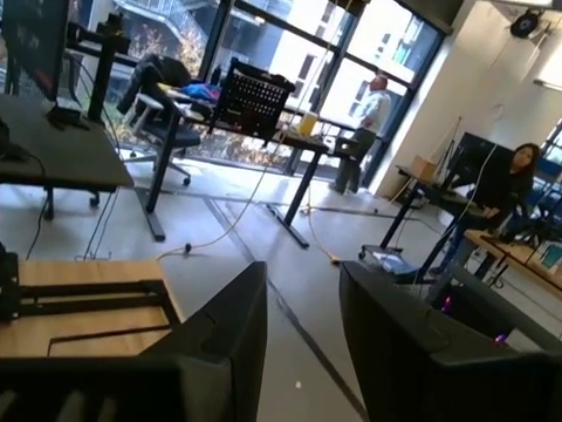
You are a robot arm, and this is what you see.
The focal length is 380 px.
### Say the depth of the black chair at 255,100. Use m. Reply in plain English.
Relative to the camera, the black chair at 255,100 sits at a depth of 2.70 metres.

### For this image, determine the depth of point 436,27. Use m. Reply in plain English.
In this image, the depth of point 436,27 is roughly 5.22 metres.

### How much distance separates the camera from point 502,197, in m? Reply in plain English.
As far as I can tell, point 502,197 is 3.43 metres from the camera.

